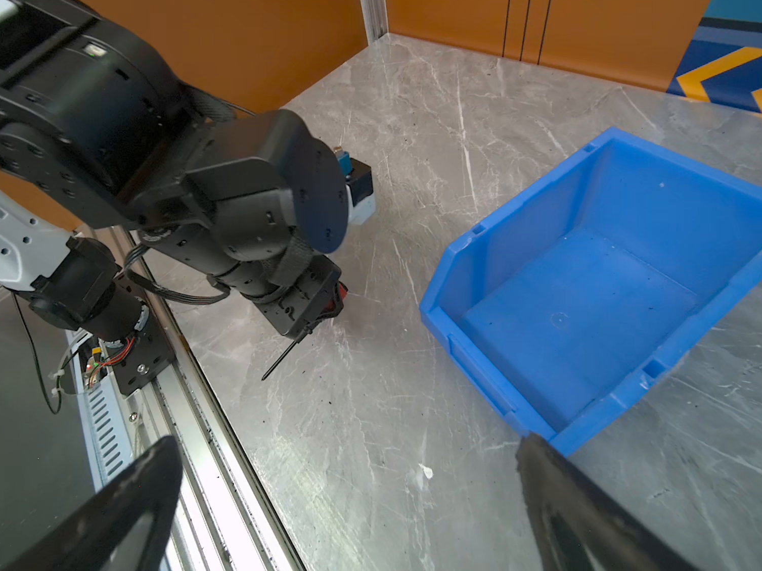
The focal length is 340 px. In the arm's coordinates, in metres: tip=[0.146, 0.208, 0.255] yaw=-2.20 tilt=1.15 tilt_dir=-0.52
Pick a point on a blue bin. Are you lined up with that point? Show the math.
Blue bin: at (584, 285)
Spot straight below the gripper: (418, 511)
Gap right in the picture ≈ 0.194 m
Gap up in the picture ≈ 0.174 m
Picture right, in the arm's axes = (cos(yaw), sin(yaw)) = (cos(-2.20), sin(-2.20)) = (-0.589, -0.808)
Picture up, in the arm's axes = (-sin(yaw), cos(yaw)) = (0.808, -0.589)
Move = gap right × picture right + gap up × picture up = 0.194 × (-0.589, -0.808) + 0.174 × (0.808, -0.589) = (0.026, -0.259) m
Goal = tip + move = (0.146, 0.208) + (0.026, -0.259) = (0.172, -0.051) m
Distance to move = √(0.026² + (-0.259)²) = 0.260 m
Lined up (within 0.02 m)? 0.260 ≥ 0.02, so no
